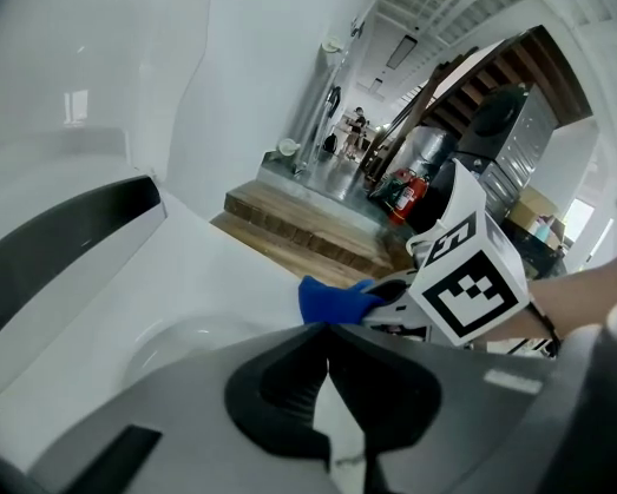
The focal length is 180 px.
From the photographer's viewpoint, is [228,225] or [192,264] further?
[228,225]

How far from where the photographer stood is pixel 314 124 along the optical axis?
3.569 feet

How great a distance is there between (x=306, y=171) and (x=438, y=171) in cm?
154.0

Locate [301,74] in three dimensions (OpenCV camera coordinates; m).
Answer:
(-0.063, -1.091, 0.854)

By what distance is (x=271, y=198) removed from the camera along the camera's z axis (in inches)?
40.78

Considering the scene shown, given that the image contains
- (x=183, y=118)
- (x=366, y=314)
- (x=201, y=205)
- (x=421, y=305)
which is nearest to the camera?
(x=421, y=305)

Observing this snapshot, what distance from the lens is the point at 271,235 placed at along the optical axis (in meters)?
0.937

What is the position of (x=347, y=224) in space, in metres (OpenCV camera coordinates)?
(0.265, -0.152, 1.188)

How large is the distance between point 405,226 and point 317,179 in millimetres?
881

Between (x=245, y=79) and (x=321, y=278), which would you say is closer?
(x=245, y=79)

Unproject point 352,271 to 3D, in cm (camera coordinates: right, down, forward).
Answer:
(24.5, 14.2, 98.3)

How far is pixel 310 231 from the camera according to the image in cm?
94.4

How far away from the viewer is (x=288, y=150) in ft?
3.976

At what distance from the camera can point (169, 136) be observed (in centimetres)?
19.3

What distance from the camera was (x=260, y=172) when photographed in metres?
1.141

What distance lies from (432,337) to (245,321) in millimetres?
206

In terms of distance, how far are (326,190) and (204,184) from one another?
2.903 feet

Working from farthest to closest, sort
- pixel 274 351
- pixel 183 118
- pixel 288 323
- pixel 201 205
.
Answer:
1. pixel 201 205
2. pixel 183 118
3. pixel 288 323
4. pixel 274 351

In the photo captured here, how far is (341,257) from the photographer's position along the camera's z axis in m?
0.987

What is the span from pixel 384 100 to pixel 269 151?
169.80 inches

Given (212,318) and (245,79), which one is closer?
(212,318)

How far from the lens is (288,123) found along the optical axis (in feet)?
3.808

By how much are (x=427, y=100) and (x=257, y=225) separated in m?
3.131
